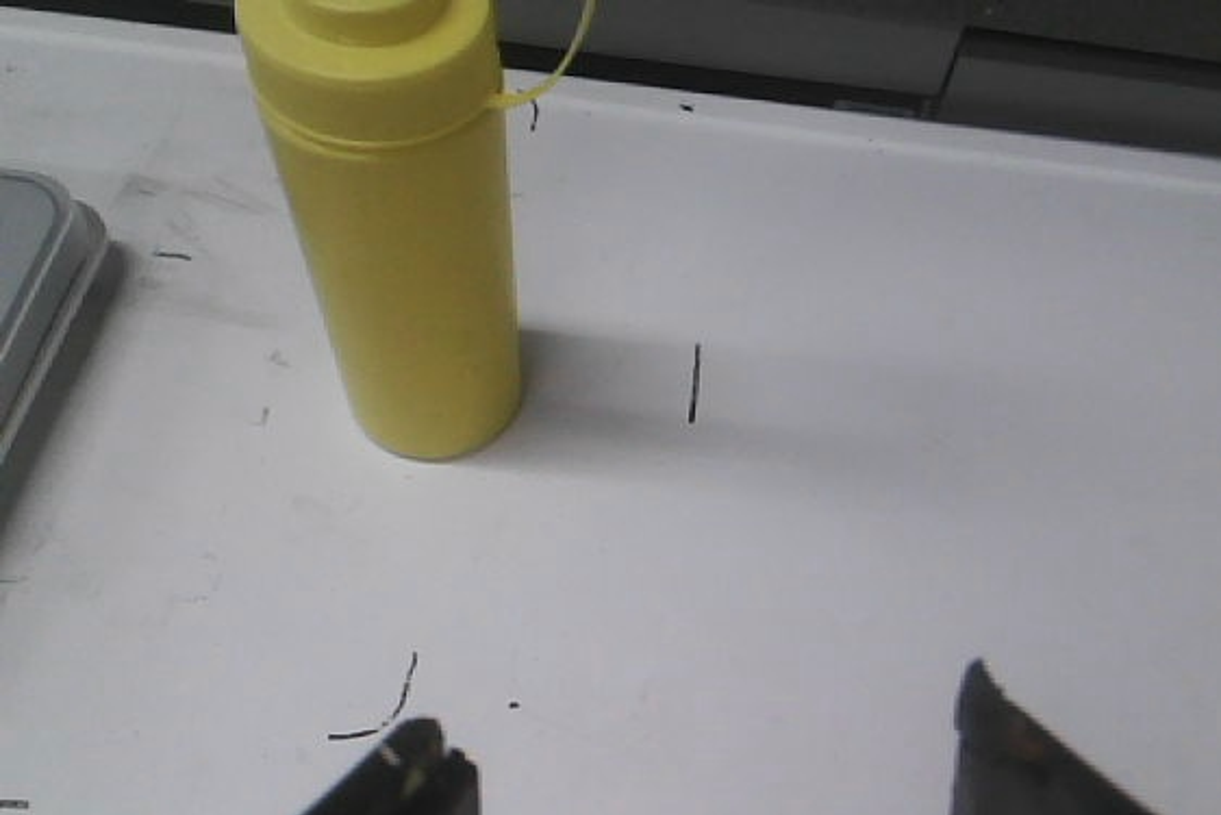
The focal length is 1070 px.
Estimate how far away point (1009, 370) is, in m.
0.435
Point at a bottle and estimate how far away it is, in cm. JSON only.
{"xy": [379, 96], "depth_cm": 25.2}
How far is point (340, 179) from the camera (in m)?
0.271
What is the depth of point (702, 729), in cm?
34.4
